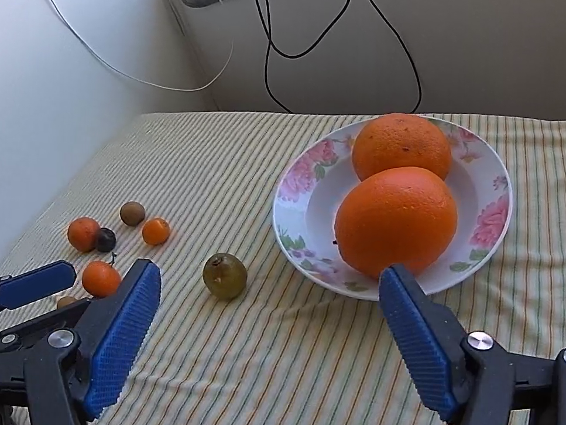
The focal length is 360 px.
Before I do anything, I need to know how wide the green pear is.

3.6 cm.

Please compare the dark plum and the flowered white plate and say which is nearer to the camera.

The flowered white plate.

